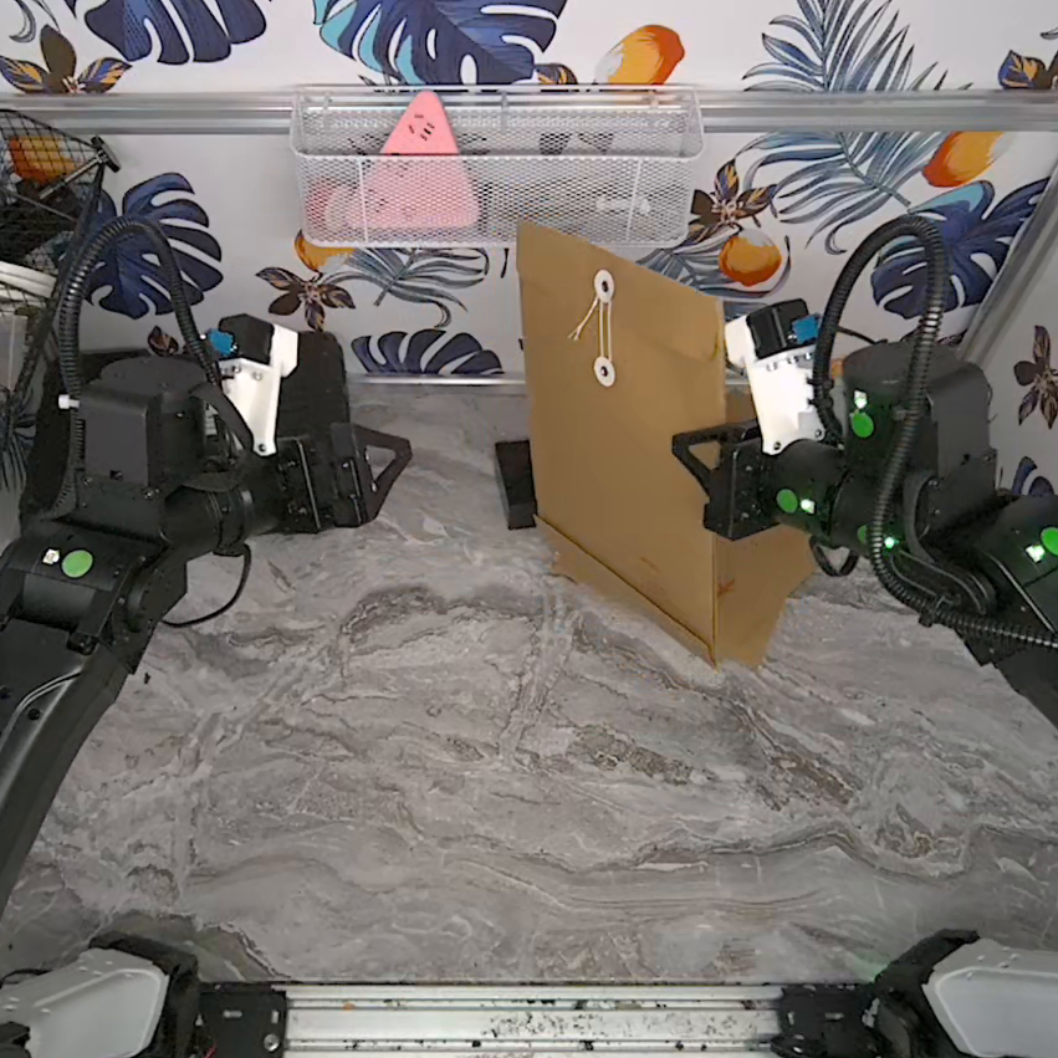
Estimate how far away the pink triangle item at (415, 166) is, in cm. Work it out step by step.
Opposite edges: (415, 102), (415, 229)
Real span ≈ 12.0 cm
Apparent span = 229 − 102 = 127 px
Focal length ≈ 930 px
Depth = focal length × real span / apparent span = 930 × 12.0 / 127 = 87.9 cm
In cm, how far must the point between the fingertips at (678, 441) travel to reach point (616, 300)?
11.5
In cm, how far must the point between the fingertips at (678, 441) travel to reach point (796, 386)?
12.0
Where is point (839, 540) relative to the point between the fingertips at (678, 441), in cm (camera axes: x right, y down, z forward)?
6.4, 6.5, -13.7
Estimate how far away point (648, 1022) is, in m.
0.774
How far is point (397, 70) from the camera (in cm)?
93.9
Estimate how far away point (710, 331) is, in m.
0.607
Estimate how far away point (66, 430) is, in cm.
111.6
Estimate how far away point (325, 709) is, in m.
0.949
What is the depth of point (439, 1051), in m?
0.767
